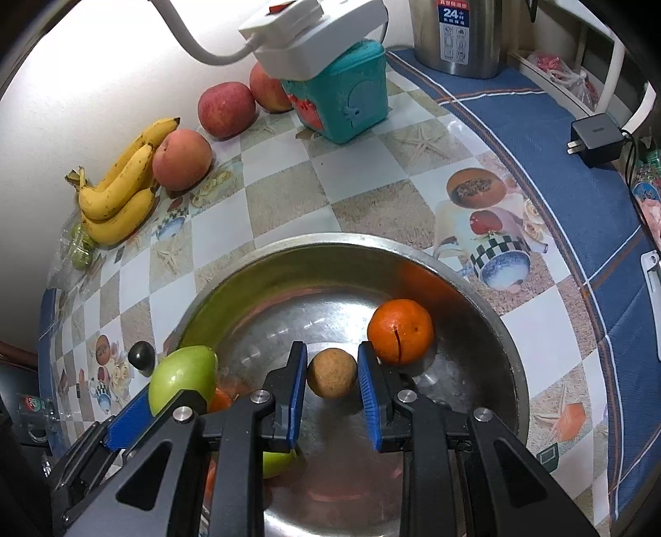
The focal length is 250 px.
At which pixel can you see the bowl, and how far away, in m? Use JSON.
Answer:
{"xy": [488, 318], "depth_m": 0.110}

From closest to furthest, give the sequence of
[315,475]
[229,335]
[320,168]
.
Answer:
[315,475], [229,335], [320,168]

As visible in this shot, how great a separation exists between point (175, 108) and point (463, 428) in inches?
17.52

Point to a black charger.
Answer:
[595, 139]

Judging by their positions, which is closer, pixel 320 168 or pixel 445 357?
pixel 445 357

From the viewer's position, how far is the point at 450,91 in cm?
20.5

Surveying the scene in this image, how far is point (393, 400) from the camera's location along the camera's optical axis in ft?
0.256

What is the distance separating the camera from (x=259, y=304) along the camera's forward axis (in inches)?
6.72

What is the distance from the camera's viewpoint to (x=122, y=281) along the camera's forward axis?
0.779ft

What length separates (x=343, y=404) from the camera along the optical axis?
0.484 ft

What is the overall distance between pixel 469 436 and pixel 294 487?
138 mm

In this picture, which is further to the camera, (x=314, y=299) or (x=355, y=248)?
(x=314, y=299)

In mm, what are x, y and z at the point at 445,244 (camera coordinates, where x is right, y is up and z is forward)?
(79, 27, 159)

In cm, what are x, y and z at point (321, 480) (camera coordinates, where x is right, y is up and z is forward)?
(-0.5, -13.2, 13.4)

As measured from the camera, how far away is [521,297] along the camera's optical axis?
135 millimetres

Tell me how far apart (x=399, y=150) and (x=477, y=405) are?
0.204m

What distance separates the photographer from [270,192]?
21.0 centimetres

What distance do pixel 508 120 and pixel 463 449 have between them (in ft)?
0.968

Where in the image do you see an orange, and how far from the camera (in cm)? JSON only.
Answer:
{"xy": [400, 331], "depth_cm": 12.3}

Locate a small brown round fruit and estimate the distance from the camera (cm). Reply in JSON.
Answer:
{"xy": [333, 373], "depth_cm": 11.6}

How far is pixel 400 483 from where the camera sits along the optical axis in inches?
4.77
